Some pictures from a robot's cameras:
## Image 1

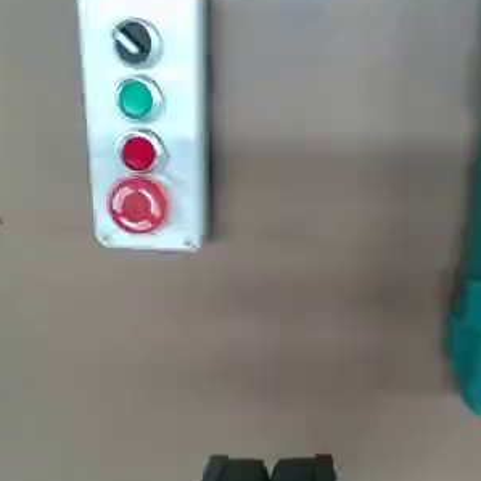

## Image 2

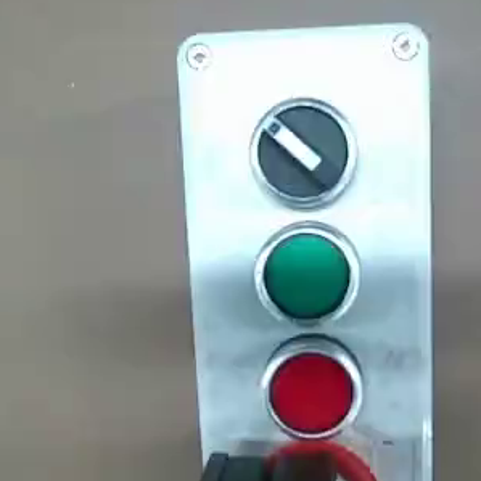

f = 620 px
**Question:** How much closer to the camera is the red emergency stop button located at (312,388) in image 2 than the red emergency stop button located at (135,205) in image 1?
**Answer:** 9.2 inches.

